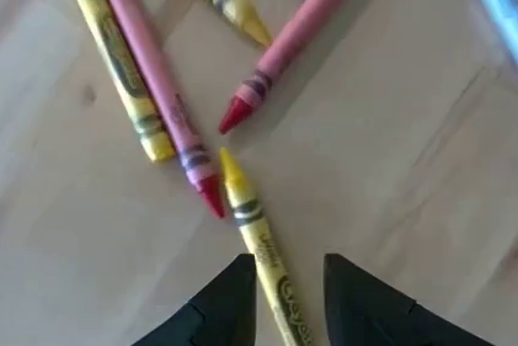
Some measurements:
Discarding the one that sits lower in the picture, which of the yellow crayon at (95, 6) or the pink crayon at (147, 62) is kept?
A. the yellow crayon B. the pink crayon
A

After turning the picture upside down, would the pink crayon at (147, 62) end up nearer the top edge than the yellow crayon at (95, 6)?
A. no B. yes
B

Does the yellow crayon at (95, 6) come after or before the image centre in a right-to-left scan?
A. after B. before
A

